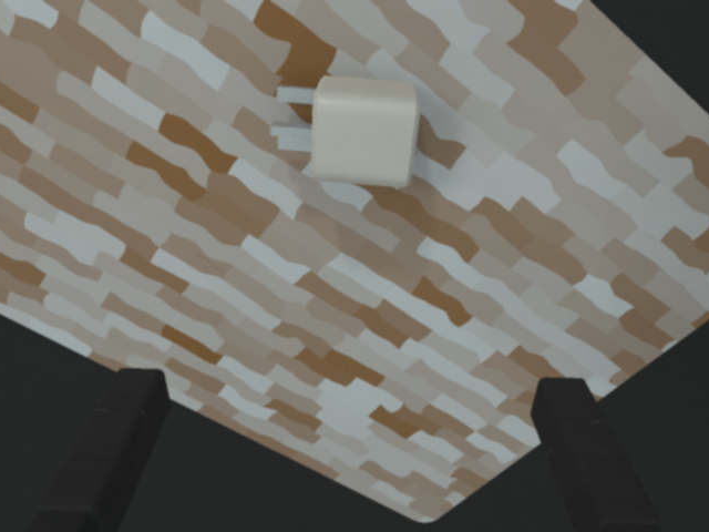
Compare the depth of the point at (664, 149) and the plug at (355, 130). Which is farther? the point at (664, 149)
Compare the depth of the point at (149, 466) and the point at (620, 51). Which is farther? the point at (149, 466)
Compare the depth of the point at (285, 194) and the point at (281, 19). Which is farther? the point at (285, 194)
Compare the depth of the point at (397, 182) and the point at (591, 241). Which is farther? the point at (591, 241)
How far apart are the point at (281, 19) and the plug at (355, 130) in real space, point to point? about 7 cm
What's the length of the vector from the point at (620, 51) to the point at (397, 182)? about 12 cm
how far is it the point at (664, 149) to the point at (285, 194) about 19 cm
